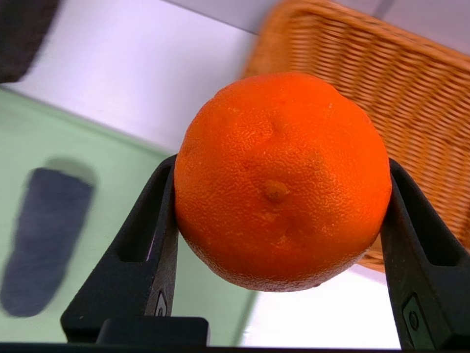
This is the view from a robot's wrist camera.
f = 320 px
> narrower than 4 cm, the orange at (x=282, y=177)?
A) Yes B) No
B
